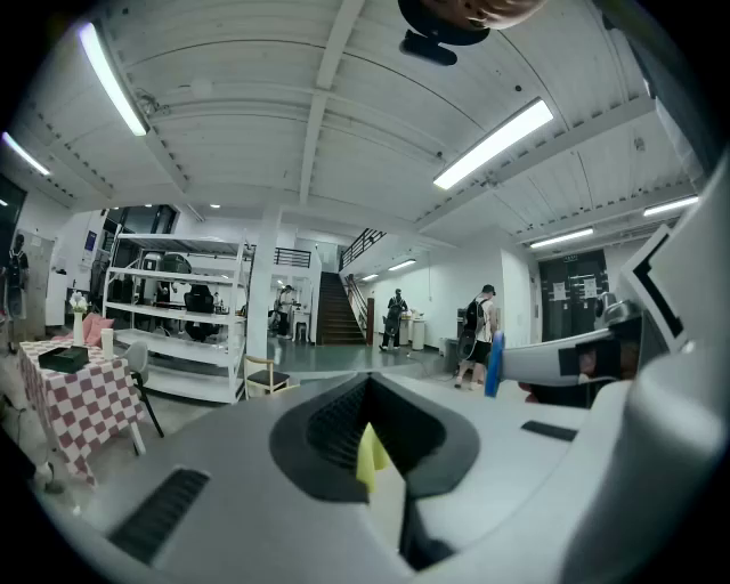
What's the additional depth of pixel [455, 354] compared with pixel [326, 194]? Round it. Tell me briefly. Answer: The extra depth of pixel [455, 354] over pixel [326, 194] is 0.8 m.
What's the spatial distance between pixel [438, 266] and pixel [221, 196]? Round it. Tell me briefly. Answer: The distance separating pixel [438, 266] and pixel [221, 196] is roughly 4.4 m.
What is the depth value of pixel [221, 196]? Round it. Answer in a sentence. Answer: From where the picture was taken, pixel [221, 196] is about 1.8 m away.
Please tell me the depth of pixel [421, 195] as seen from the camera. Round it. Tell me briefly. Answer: The camera's distance to pixel [421, 195] comes out to 2.2 m.
